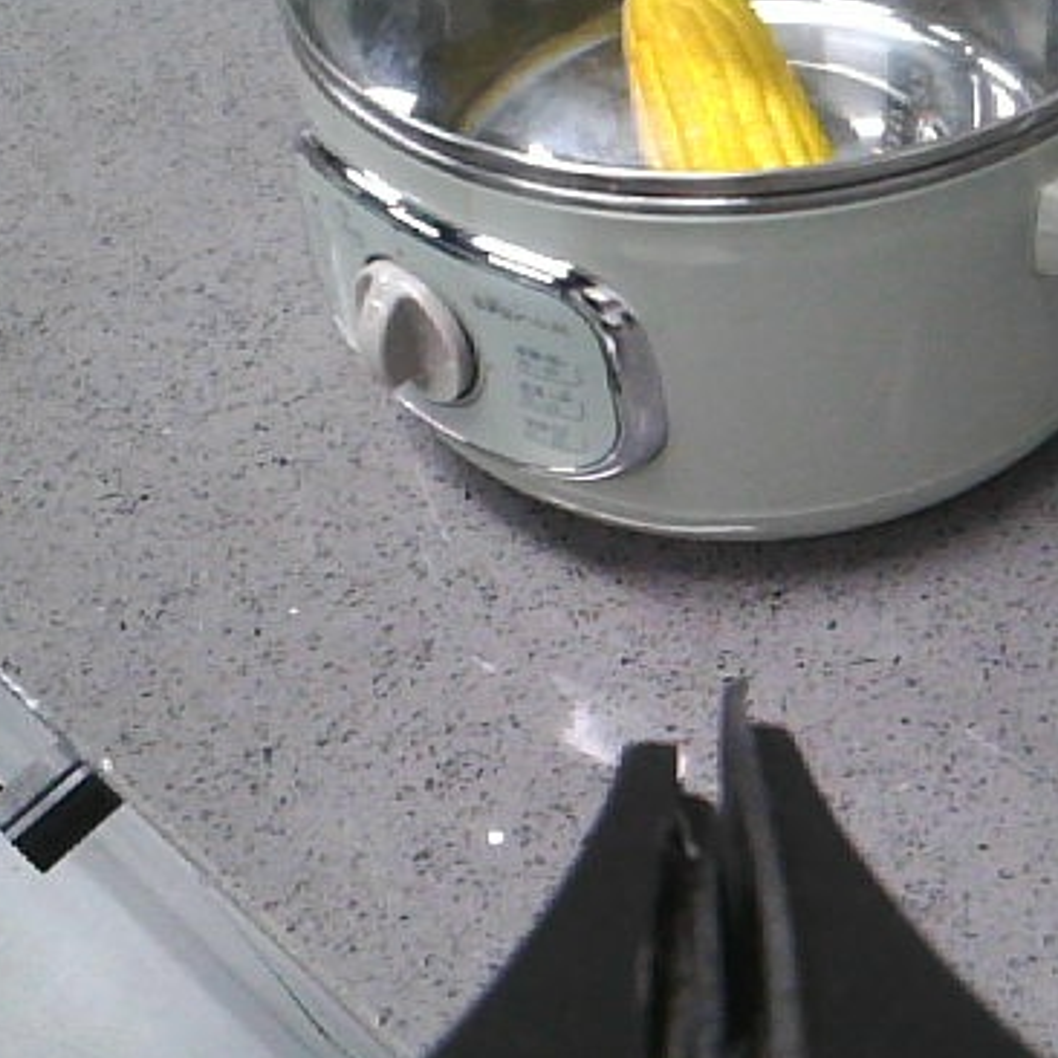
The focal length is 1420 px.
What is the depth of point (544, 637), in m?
0.394
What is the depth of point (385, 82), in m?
0.346
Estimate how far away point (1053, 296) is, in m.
0.344
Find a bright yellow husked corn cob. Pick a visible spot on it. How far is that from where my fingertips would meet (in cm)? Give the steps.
Where the fingertips would meet: pixel (720, 848), depth ≈ 11.7 cm
Bright yellow husked corn cob: pixel (715, 93), depth ≈ 39.8 cm
Ahead = object depth - fingertip depth = 39.8 - 11.7 = 28.1 cm
Right of the fingertips ≈ 0.6 cm
Down from the fingertips ≈ -13.4 cm
Distance = √(ahead² + right² + down²) = √(28.1² + 0.6² + (-13.4)²) = 31.1 cm
